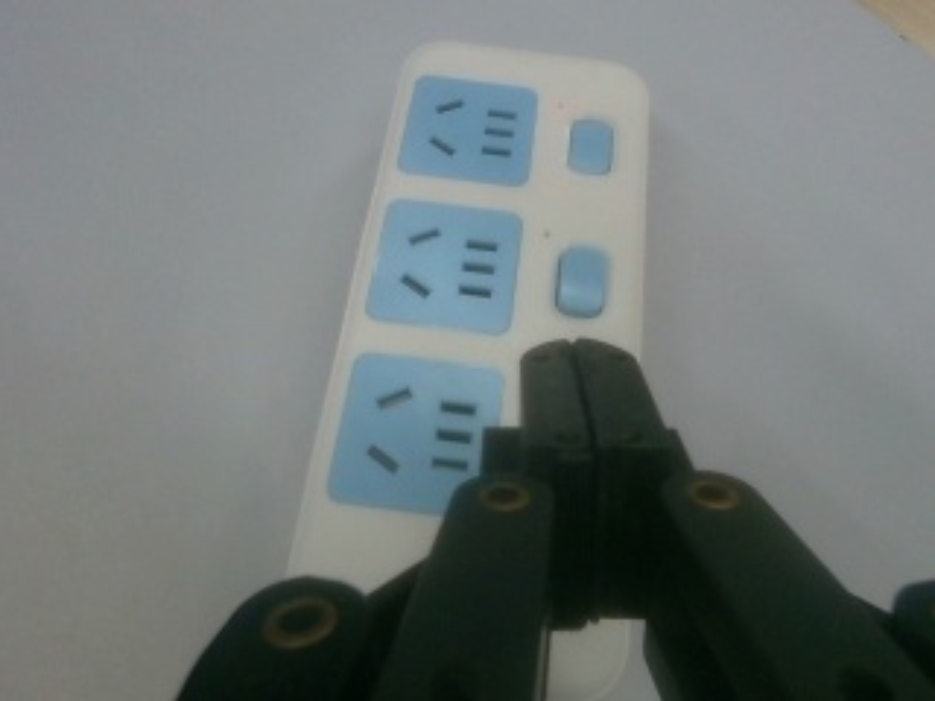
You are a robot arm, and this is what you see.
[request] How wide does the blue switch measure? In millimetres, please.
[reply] approx. 12 millimeters
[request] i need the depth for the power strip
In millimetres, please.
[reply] approx. 165 millimeters
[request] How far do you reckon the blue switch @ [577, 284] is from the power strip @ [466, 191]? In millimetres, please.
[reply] approx. 39 millimeters
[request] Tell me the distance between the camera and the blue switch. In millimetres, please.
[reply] approx. 156 millimeters
